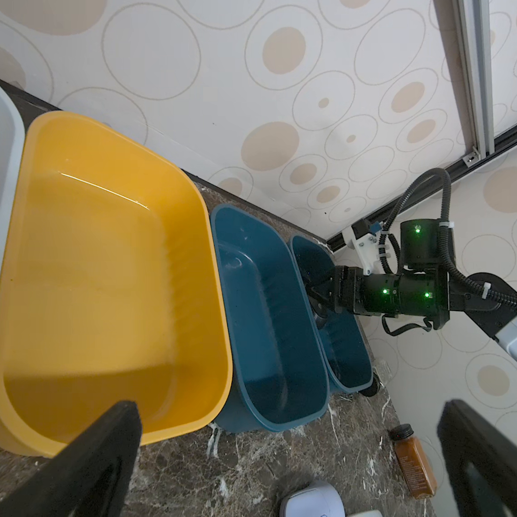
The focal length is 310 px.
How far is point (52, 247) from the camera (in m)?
0.252
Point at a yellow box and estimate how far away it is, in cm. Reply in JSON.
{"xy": [110, 328], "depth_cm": 26.0}
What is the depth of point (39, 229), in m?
0.251
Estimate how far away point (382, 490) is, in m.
0.492
